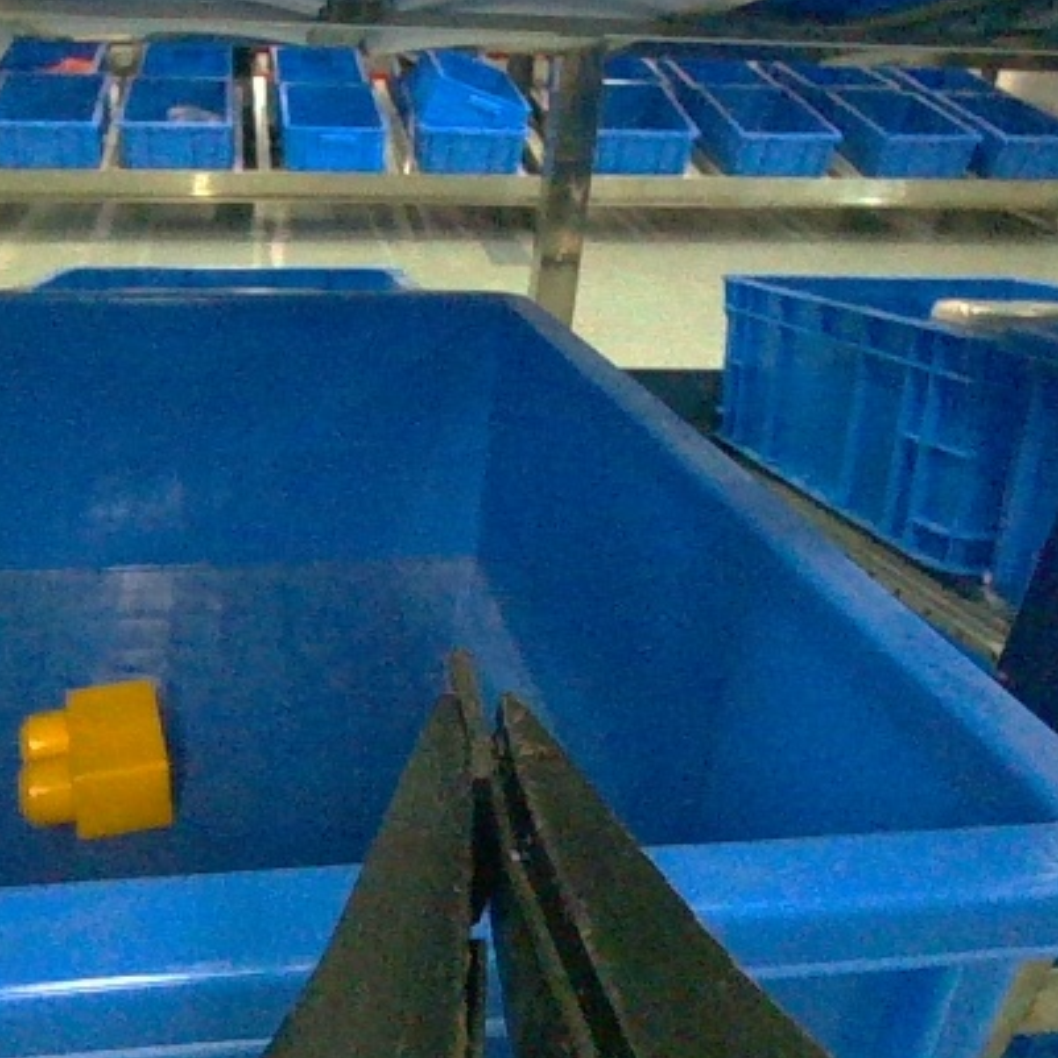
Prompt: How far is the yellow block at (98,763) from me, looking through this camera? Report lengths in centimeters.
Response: 42.4

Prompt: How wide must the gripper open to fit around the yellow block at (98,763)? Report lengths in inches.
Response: 2.4

